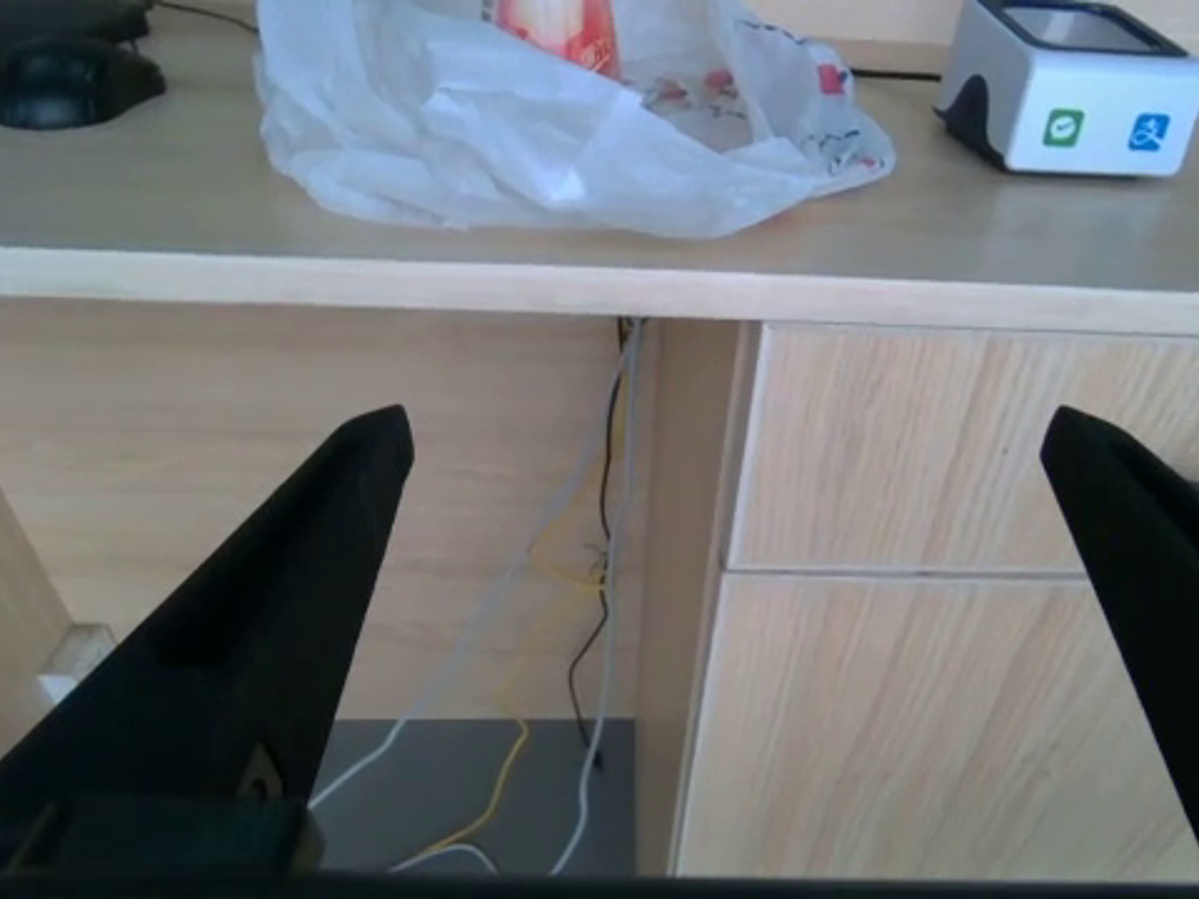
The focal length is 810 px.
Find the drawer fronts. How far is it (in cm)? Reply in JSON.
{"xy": [1002, 500], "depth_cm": 40.9}
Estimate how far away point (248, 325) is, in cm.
79.7
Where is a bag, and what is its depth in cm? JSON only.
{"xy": [550, 138], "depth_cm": 25.4}
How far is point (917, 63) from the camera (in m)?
0.642
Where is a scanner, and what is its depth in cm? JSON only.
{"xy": [1075, 91], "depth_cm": 40.3}
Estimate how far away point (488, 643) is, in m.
1.097
